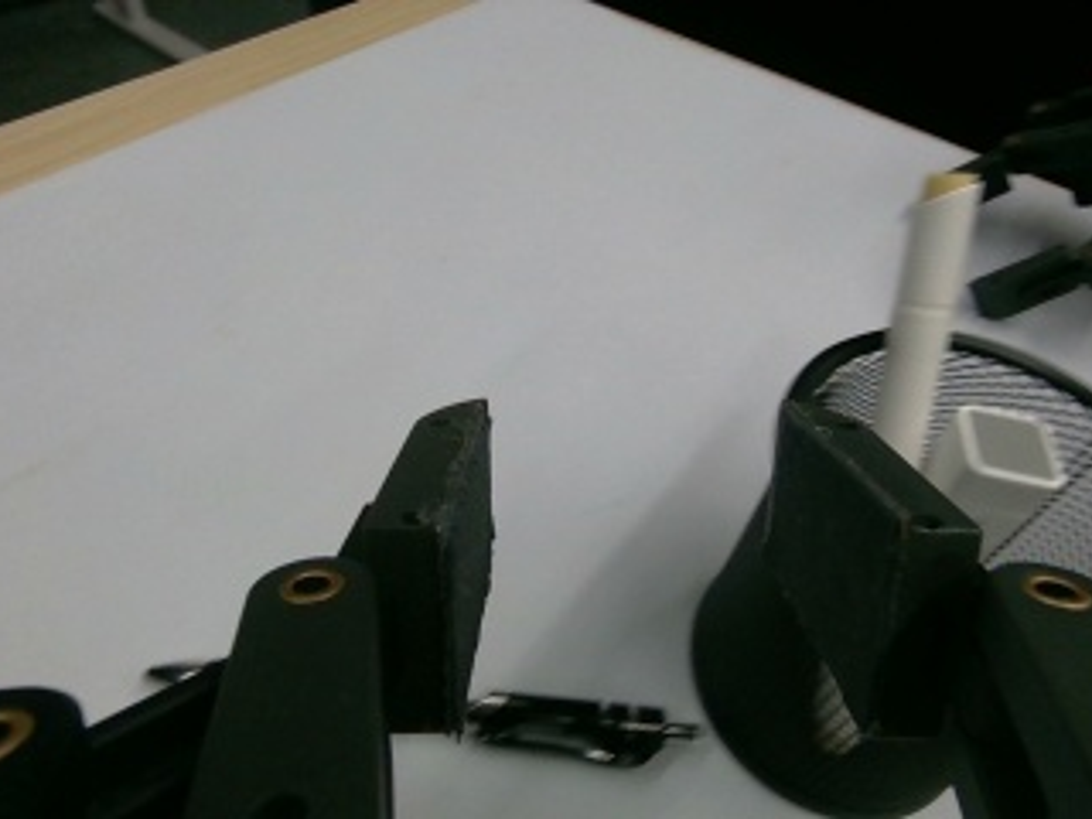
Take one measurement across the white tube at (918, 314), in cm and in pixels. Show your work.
Actual size ≈ 1.1 cm
Opposite edges: (895, 310), (948, 321)
Size in the image = √((948 − 895)² + (321 − 310)²) = 54 px
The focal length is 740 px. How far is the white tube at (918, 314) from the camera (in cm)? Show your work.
Depth = focal length × actual size / size in the image = 740 × 1.1 / 54 = 15.1 cm
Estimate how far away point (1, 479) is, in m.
0.236
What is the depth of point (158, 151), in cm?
36.3
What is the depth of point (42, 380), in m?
0.264
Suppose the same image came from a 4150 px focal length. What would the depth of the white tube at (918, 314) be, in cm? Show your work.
Depth = focal length × actual size / size in the image = 4150 × 1.1 / 54 = 84.5 cm
